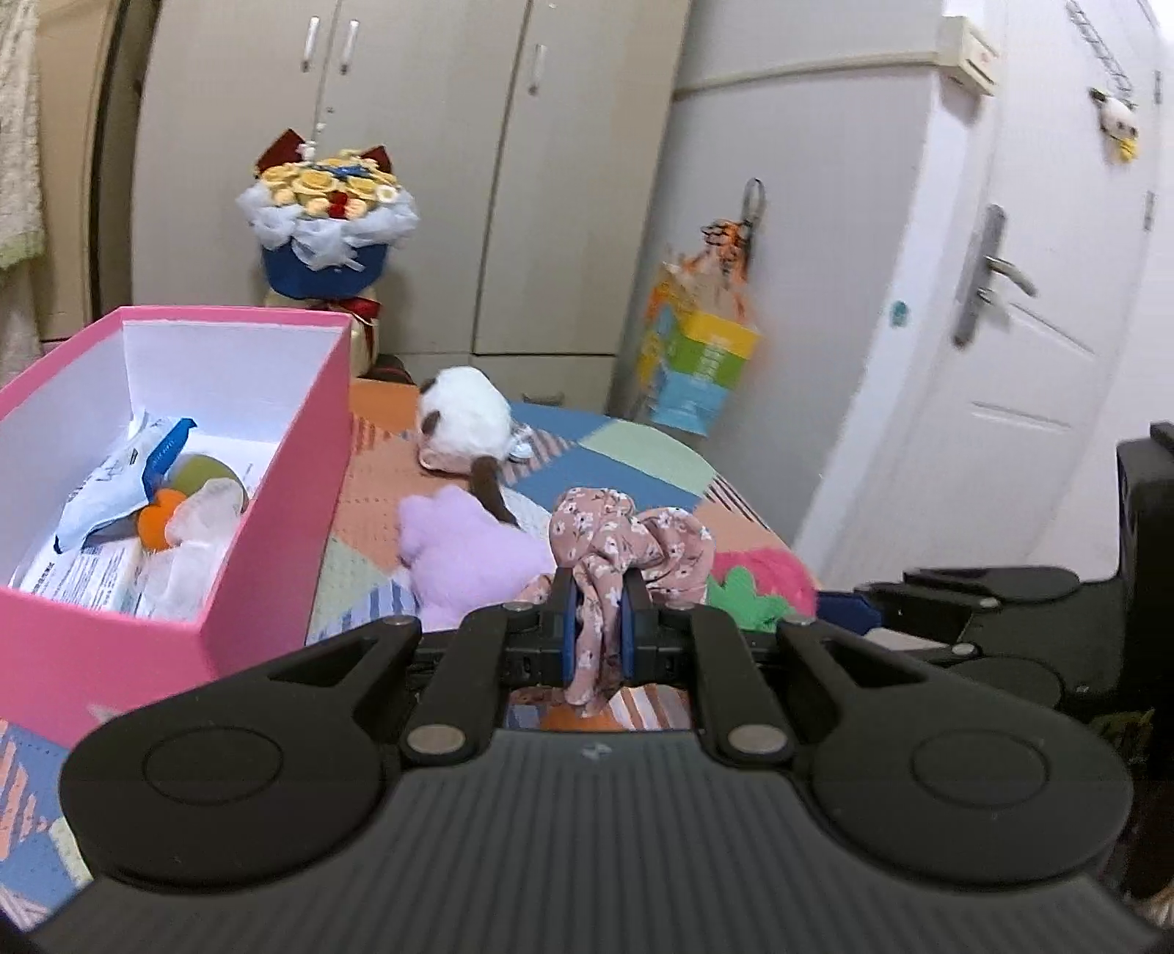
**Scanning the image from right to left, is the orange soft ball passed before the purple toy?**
no

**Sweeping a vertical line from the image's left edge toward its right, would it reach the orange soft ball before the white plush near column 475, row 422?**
yes

